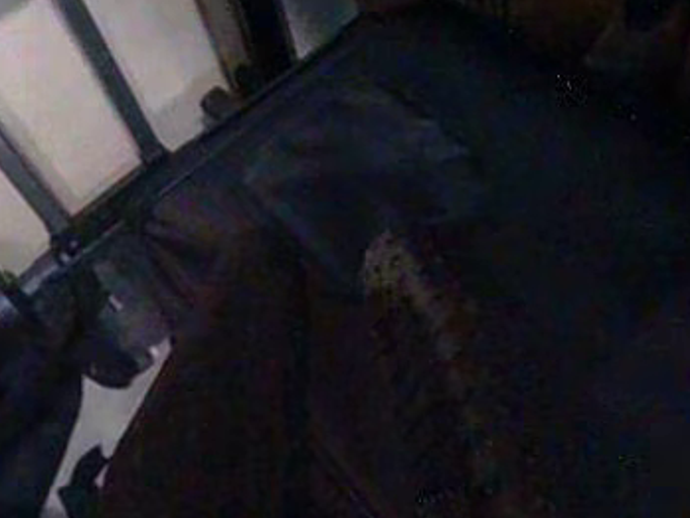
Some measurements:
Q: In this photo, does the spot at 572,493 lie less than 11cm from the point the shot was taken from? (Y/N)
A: Y
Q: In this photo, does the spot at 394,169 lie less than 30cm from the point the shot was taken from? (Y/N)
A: N
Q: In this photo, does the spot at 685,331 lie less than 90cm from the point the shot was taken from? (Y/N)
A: Y
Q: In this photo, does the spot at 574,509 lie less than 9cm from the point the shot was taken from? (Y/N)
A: Y
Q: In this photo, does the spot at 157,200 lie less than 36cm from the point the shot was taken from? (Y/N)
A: N
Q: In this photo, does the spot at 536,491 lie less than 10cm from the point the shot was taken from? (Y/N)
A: Y
